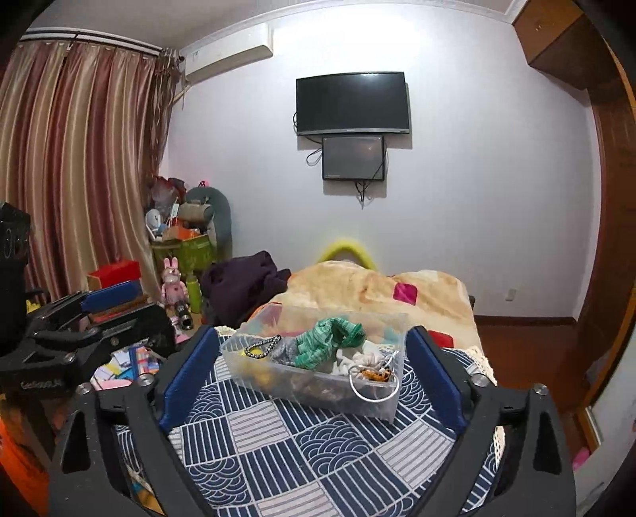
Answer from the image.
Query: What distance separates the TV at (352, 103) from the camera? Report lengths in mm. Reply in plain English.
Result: From where the picture was taken, the TV at (352, 103) is about 1294 mm away.
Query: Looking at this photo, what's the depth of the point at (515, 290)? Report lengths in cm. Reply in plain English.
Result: The z-distance from the camera to the point at (515, 290) is 134.3 cm.
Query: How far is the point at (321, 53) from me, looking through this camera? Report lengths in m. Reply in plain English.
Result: The point at (321, 53) sits 1.278 m from the camera.
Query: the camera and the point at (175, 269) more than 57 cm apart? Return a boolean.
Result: true
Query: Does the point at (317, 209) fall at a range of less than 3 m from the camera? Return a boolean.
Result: true
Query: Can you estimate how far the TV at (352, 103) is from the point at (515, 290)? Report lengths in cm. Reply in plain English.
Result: A straight line from the point at (515, 290) to the TV at (352, 103) would be 173.2 cm long.
